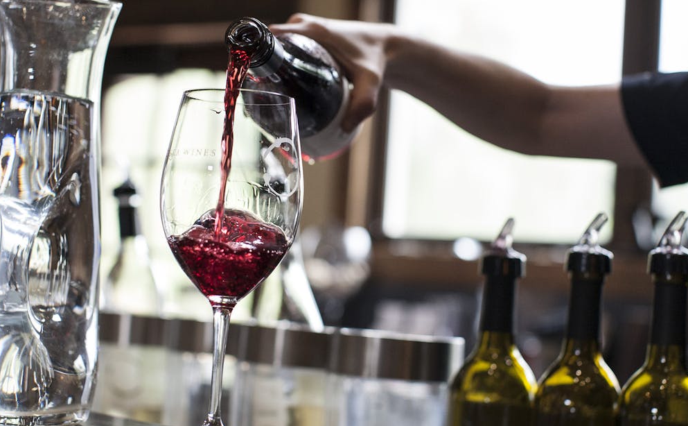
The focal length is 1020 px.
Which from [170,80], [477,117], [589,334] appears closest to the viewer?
[589,334]

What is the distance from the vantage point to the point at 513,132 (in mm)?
1188

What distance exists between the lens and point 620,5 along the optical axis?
3.74 m

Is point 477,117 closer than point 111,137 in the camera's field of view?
Yes

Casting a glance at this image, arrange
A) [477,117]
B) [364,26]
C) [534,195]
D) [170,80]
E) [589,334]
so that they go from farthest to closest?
1. [170,80]
2. [534,195]
3. [477,117]
4. [364,26]
5. [589,334]

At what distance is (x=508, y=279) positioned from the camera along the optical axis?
31.7 inches

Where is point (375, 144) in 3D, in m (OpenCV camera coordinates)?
(0.13, -0.28, 4.24)

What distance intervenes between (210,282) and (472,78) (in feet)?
1.76

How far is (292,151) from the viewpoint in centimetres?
71

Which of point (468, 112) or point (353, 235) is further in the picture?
point (353, 235)

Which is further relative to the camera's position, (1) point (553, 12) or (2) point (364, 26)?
(1) point (553, 12)

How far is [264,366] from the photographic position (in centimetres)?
90

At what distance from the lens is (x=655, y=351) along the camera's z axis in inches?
28.6

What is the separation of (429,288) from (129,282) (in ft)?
9.17

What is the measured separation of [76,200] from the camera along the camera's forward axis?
784 millimetres

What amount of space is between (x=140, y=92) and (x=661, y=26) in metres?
2.46

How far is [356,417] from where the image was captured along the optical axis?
0.90 meters

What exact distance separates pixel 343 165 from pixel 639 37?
4.17 feet

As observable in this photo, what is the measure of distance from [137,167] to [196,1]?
0.85 meters

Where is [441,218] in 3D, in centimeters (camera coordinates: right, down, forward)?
(39, 2, 408)

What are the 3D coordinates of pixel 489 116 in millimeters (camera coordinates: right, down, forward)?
(168, -111, 1179)

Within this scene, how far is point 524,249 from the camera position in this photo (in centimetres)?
379

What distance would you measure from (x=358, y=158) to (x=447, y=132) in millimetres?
382
